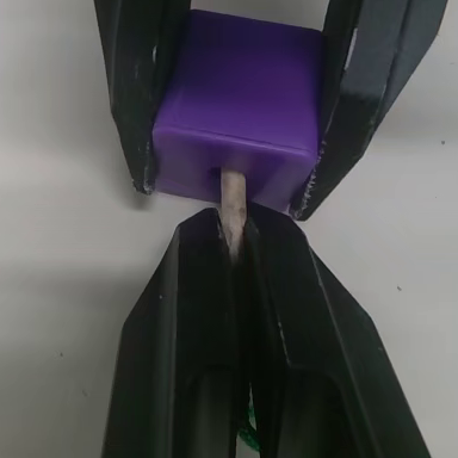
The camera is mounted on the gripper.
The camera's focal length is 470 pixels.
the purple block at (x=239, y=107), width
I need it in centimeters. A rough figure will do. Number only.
3
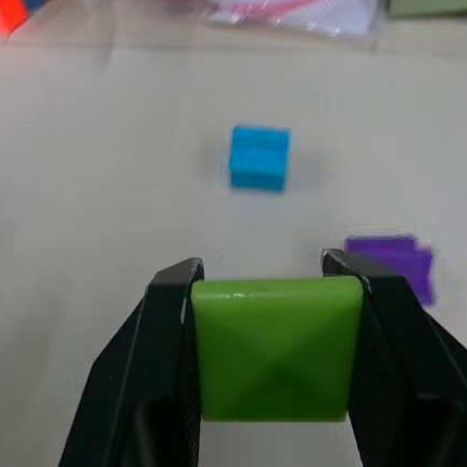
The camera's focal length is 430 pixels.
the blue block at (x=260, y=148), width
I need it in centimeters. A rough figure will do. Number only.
3
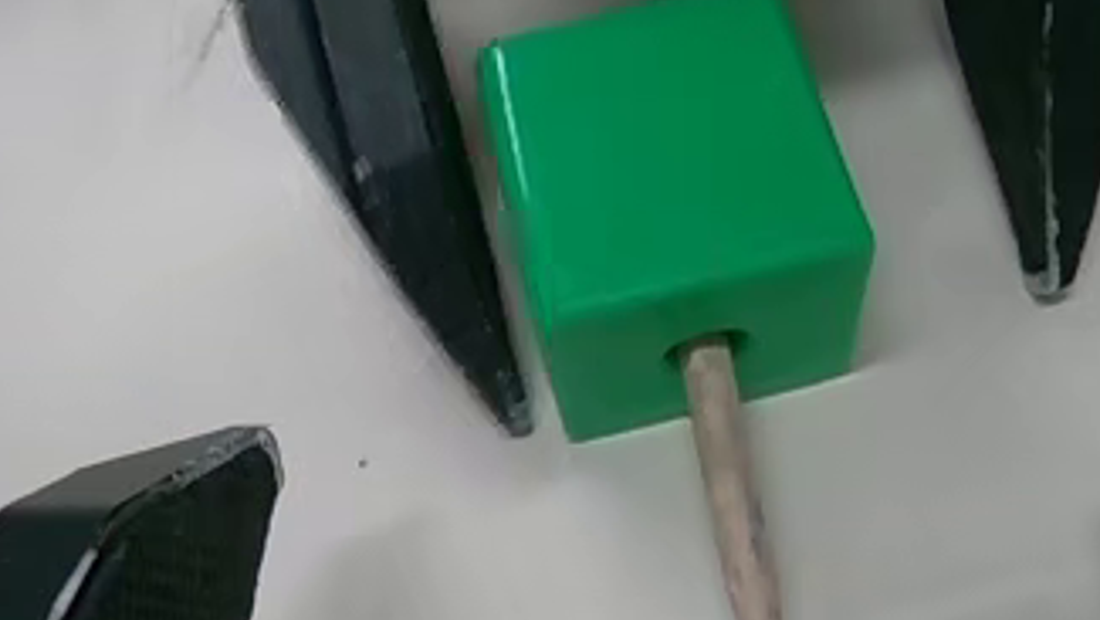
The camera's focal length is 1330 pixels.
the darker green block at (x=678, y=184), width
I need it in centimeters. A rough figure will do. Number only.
3
